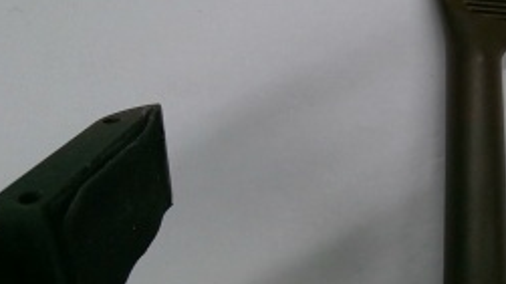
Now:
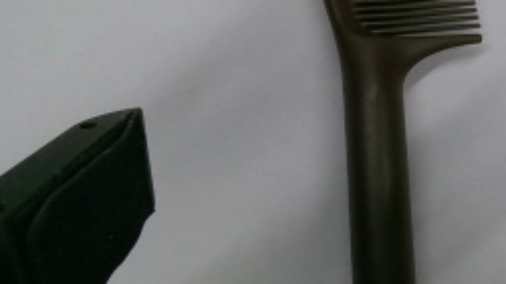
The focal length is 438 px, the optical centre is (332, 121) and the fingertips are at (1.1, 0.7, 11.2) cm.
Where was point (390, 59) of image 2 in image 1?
[491, 33]
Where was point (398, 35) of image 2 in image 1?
[499, 20]
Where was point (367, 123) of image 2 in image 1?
[473, 80]
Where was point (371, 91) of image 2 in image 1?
[475, 58]
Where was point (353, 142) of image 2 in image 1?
[456, 103]
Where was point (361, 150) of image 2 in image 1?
[463, 106]
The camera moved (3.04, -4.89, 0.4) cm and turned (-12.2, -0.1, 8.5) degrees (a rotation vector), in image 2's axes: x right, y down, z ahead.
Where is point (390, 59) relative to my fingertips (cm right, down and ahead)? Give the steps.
Same point in image 1: (491, 33)
Lens distortion: small
Without the rotation = (491, 33) rotated by (12.2, 0.1, -8.5) degrees = (481, -95)
Disparity in y = -95 - 59 = -154 px
Pixels from centre = -95 - 121 = -216 px
Depth = (focal length * move down - pixels from centre * move ahead) / disparity = (438 * (-4.89) - (-216) * 0.4) / (-154) = (-2141.82 - (-86.4)) / (-154) = -2055.42 / (-154) = 13.3 cm
Right of the camera = (x - centre x) * depth / focal length = (390 - 332) * 13.3 / 438 = 1.8 cm
Down from the camera = (y - centre y) * depth / focal length = (59 - 121) * 13.3 / 438 = -1.9 cm
From the fingertips = (right, down, depth) - fingertips = (1.8, -1.9, 13.3) - (1.1, 0.7, 11.2) = (0.7, -2.6, 2.1) cm
If I closed now, would that point be between the fingertips? no
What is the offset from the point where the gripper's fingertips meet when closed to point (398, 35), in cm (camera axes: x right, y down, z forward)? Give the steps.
Same point in image 1: (499, 20)
Lens distortion: small
Without the rotation = (499, 20) rotated by (12.2, 0.1, -8.5) degrees = (488, -111)
Disparity in y = -111 - 35 = -146 px
Pixels from centre = -111 - 121 = -232 px
Depth = (focal length * move down - pixels from centre * move ahead) / disparity = (438 * (-4.89) - (-232) * 0.4) / (-146) = (-2141.82 - (-92.8)) / (-146) = -2049.02 / (-146) = 14.0 cm
Right of the camera = (x - centre x) * depth / focal length = (398 - 332) * 14.0 / 438 = 2.1 cm
Down from the camera = (y - centre y) * depth / focal length = (35 - 121) * 14.0 / 438 = -2.7 cm
From the fingertips = (right, down, depth) - fingertips = (2.1, -2.7, 14.0) - (1.1, 0.7, 11.2) = (1.0, -3.4, 2.8) cm
If I closed now, would that point be between the fingertips? no
